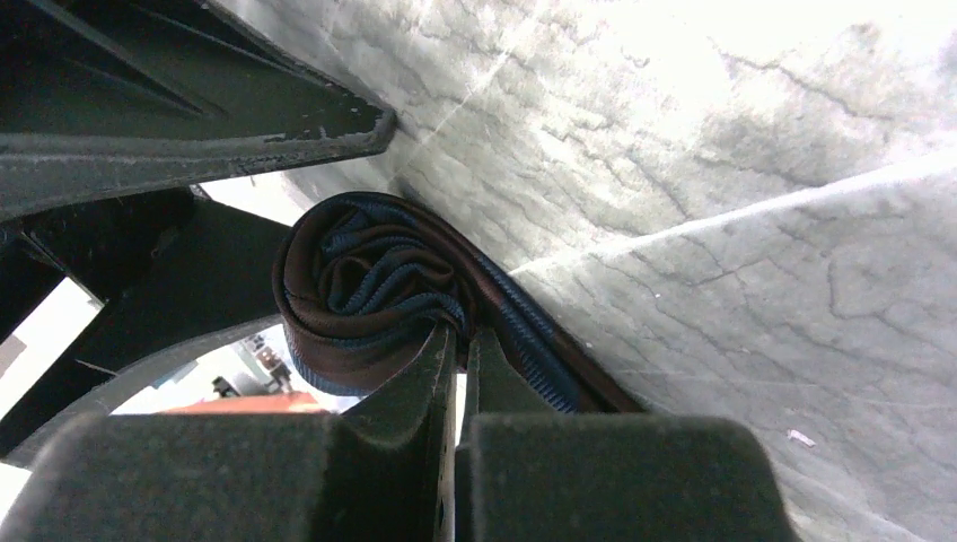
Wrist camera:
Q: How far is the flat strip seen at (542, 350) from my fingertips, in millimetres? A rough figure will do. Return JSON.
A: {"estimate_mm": 31}
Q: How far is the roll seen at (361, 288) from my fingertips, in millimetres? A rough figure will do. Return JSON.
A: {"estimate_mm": 37}
